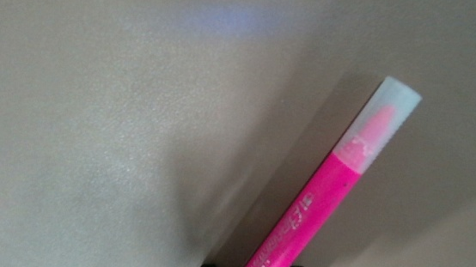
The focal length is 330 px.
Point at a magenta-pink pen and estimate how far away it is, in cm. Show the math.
Pixel: (393, 100)
Opposite edges: (298, 194), (328, 217)
Size in the image = √((328 − 298)² + (217 − 194)²) = 38 px
True size ≈ 1.5 cm
Depth = focal length × true size / size in the image = 330 × 1.5 / 38 = 13.0 cm
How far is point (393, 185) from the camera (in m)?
0.143
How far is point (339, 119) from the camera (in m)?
0.131
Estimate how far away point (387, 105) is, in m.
0.126
